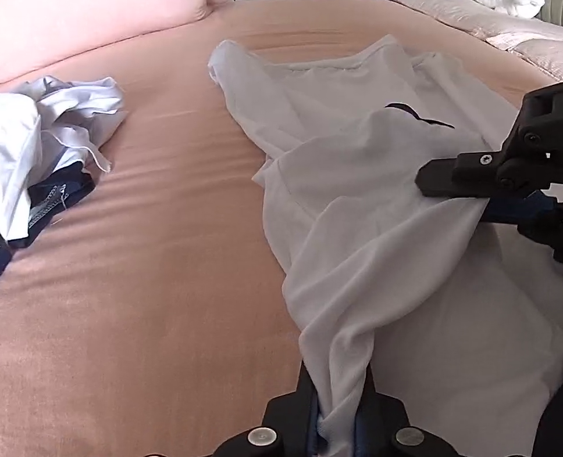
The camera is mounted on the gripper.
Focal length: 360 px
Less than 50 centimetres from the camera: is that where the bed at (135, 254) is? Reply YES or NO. YES
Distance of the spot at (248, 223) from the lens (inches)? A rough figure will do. 8 inches
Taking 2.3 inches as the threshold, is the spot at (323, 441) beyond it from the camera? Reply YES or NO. YES
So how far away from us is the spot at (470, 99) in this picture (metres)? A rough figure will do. 0.31 metres
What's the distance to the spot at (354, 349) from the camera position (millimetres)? 104 millimetres
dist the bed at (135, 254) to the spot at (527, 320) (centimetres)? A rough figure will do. 20 centimetres
